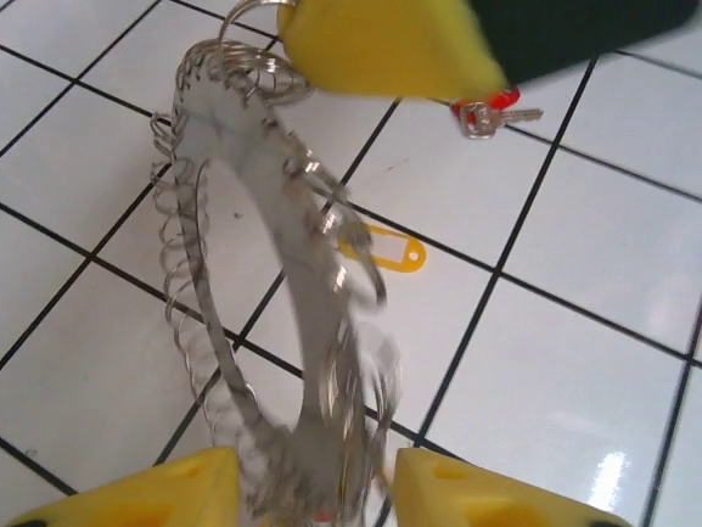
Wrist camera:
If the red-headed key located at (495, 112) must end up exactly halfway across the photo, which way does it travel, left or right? left
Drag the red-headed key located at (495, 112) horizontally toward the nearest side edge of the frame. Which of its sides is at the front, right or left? right
